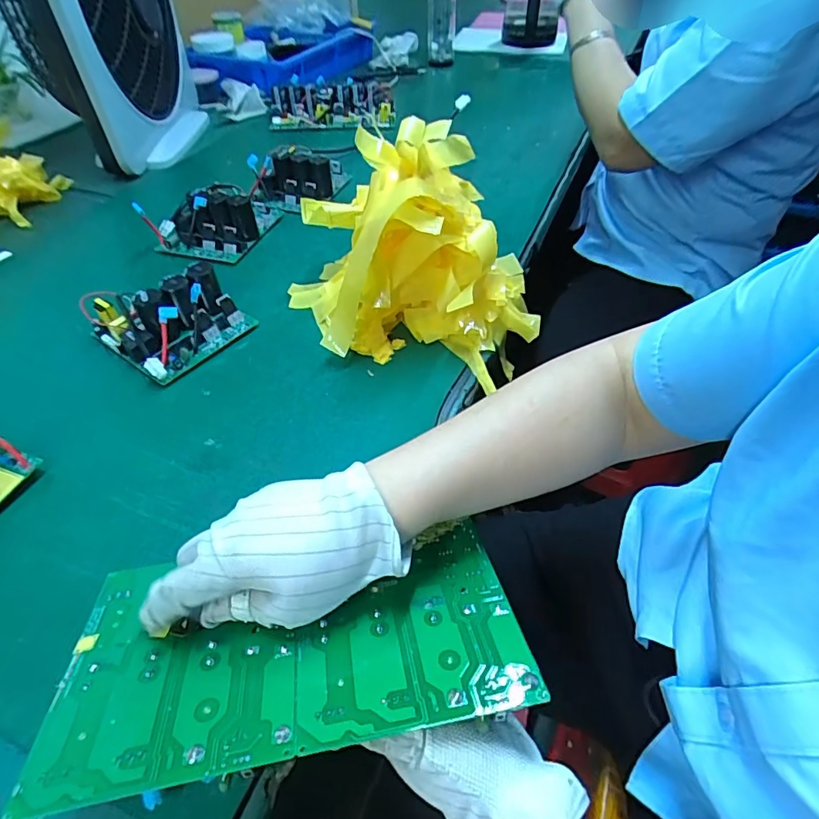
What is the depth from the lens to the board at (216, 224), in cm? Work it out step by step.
Edges: (131, 202), (274, 226)
Real span across the line of sight ~ 19.6 cm
Apparent span = sqrt((274 - 131)**2 + (226 - 202)**2) = 145 px
Focal length ~ 500 px
Distance from the camera = focal length * real span / apparent span = 500 * 19.6 / 145 = 67.6 cm
